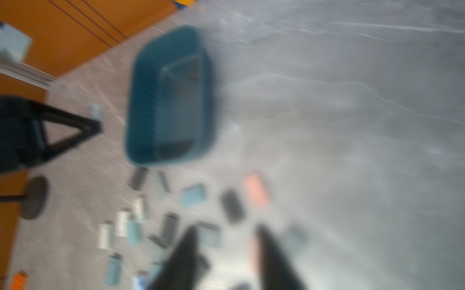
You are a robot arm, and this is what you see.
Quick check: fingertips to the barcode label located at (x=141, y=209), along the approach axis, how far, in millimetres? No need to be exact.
168 millimetres.
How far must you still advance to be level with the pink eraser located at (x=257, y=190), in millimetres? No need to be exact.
131 millimetres.
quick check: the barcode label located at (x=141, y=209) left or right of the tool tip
Left.
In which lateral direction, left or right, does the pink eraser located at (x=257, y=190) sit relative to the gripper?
Right.
